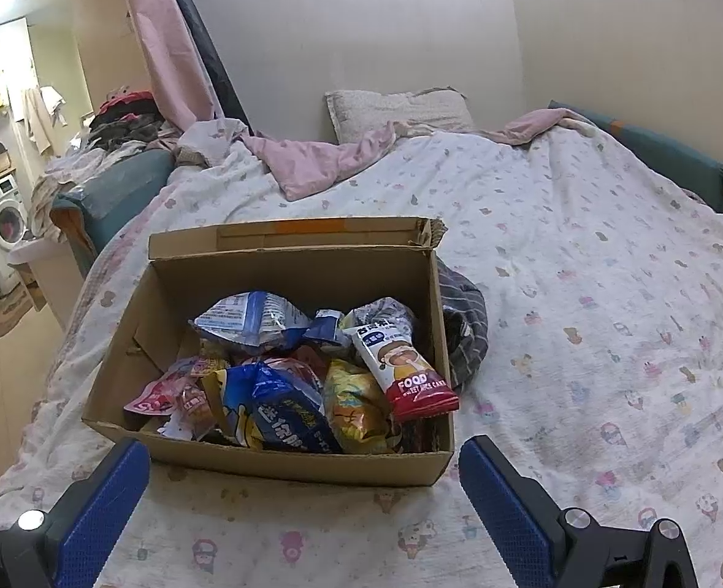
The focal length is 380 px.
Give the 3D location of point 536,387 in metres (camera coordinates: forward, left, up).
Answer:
(0.344, -0.178, -0.088)

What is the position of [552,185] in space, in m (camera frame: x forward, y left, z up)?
(0.854, -0.493, 0.282)

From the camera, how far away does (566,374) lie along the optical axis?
34.7cm

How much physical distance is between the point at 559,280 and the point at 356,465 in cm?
39.6

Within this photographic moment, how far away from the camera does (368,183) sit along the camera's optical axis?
84.5cm

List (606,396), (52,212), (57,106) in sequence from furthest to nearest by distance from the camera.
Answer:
(57,106), (52,212), (606,396)

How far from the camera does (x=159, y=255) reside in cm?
36.9

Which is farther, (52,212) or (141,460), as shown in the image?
(52,212)

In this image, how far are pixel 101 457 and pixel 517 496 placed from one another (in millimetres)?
373

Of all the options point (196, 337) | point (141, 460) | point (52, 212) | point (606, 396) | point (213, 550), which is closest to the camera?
point (141, 460)

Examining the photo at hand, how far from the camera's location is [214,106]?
3.521ft

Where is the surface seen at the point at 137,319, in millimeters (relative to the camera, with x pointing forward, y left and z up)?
(318, 213, -21)

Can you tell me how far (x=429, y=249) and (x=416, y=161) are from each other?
625 millimetres

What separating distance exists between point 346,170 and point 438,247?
1.420 ft

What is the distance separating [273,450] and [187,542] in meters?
0.115

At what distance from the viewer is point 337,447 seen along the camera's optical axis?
237 millimetres

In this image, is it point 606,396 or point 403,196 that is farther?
point 403,196

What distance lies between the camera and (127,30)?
1.108 m

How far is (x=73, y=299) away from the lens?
0.808m

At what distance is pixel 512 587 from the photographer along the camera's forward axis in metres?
0.184

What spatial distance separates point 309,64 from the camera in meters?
1.472

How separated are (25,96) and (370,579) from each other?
3482mm

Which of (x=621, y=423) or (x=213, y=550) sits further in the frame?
(x=621, y=423)
